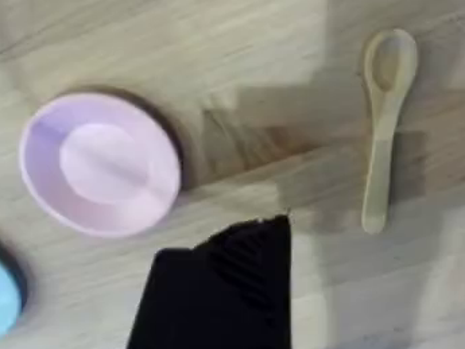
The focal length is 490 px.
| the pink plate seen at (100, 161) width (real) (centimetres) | 8 |
